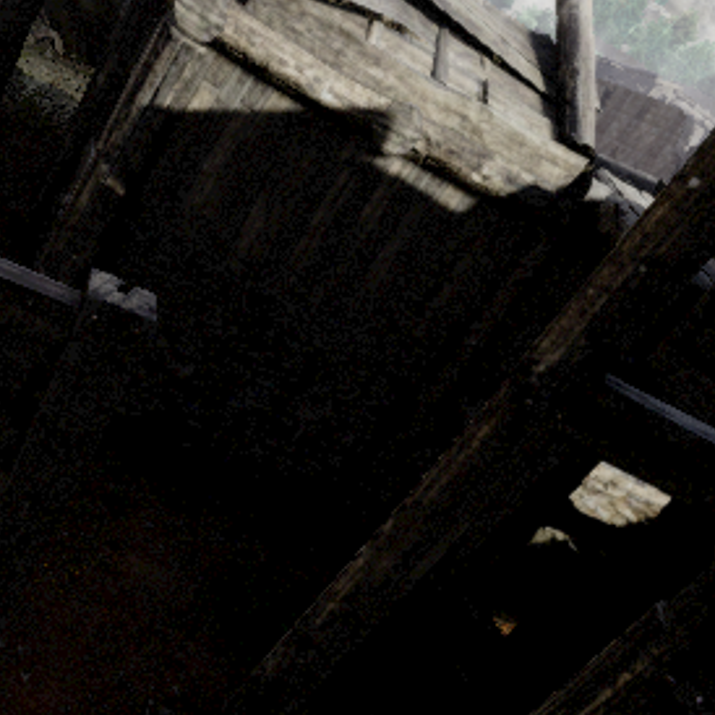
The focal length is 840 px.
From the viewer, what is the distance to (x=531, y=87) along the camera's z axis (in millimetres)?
11389

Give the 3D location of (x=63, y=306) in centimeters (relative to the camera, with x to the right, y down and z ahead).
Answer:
(-111, -19, 305)

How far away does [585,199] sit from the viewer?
34.2 feet

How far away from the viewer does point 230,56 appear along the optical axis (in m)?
9.40

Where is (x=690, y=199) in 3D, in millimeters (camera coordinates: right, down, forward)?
(1639, -768, 4950)

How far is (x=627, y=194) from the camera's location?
35.0 ft

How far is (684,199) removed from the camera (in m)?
4.97

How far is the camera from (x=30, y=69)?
2431 centimetres

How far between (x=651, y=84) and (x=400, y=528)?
235 feet

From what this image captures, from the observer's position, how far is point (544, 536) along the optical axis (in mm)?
12989

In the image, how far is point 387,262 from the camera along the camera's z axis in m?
10.8

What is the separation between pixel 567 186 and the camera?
36.2ft

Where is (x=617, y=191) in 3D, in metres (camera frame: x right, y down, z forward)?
(2.77, -1.77, 10.61)
